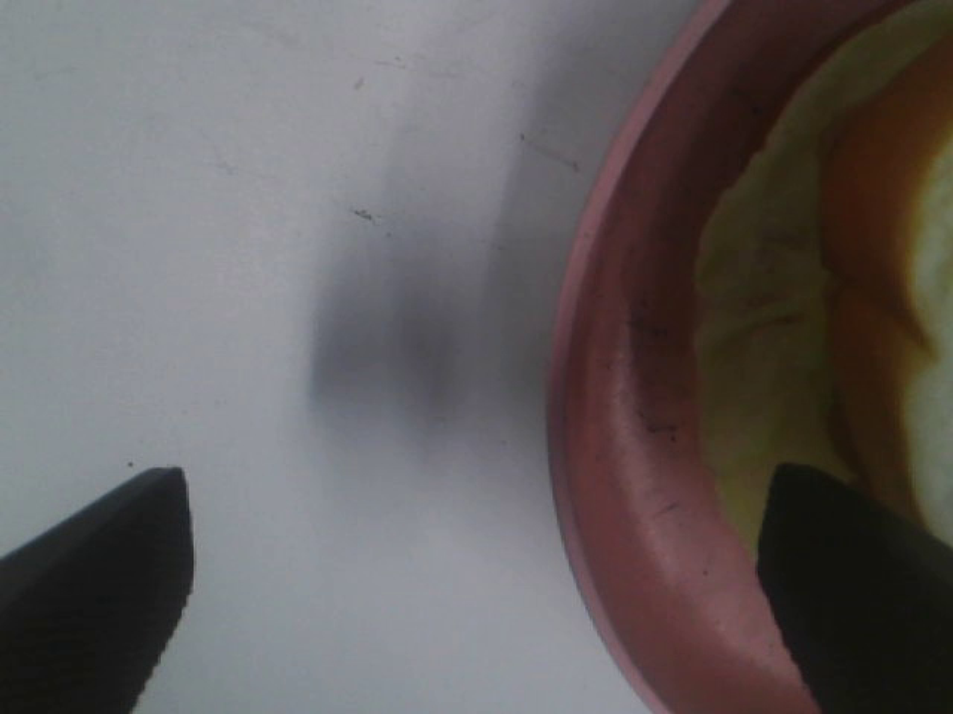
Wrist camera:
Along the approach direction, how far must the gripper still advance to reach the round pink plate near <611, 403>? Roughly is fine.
That'd be 4cm.

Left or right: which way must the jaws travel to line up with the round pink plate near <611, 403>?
Right, judging by the image.

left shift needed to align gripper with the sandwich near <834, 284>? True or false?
false

